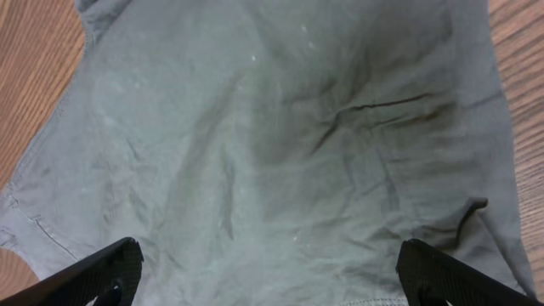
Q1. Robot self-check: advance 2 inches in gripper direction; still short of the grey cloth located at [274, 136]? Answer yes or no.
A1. yes

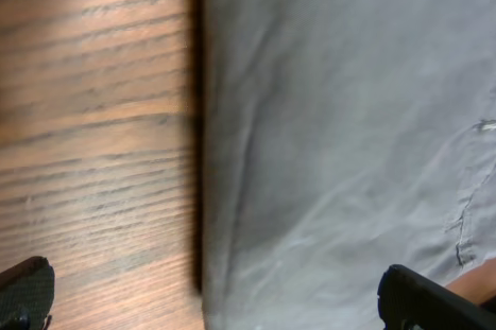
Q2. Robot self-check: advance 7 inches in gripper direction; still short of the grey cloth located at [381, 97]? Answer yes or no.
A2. no

